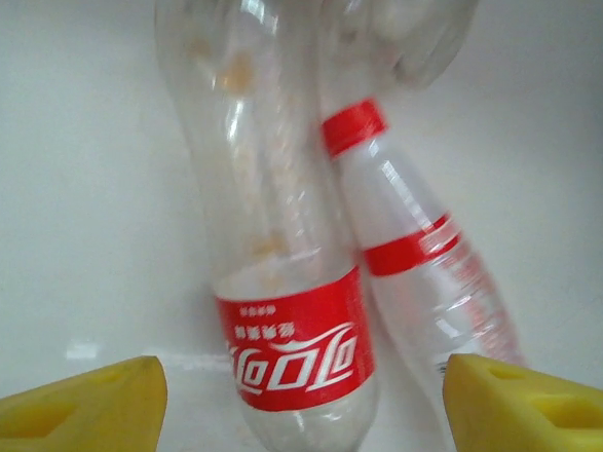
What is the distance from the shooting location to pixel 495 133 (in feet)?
0.75

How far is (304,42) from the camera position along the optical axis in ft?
0.61

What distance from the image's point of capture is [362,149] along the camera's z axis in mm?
180

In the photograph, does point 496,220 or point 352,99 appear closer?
point 352,99

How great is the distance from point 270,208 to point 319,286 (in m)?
0.04

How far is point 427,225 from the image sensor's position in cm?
17.6

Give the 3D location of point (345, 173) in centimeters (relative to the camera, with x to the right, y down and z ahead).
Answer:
(2.0, -2.4, 18.5)

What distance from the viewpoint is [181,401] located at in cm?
19.6

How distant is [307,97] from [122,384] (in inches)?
5.82

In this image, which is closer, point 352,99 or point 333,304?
point 333,304

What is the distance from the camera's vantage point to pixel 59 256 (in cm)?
17.5

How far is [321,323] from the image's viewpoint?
14.9 centimetres

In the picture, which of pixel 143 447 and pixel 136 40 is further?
pixel 136 40

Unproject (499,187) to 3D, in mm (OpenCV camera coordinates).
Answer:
(114, -22, 233)

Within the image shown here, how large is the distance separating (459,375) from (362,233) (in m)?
0.11

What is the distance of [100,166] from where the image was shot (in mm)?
176

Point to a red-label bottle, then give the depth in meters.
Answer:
[275,288], 0.150 meters

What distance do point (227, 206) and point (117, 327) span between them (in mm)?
78
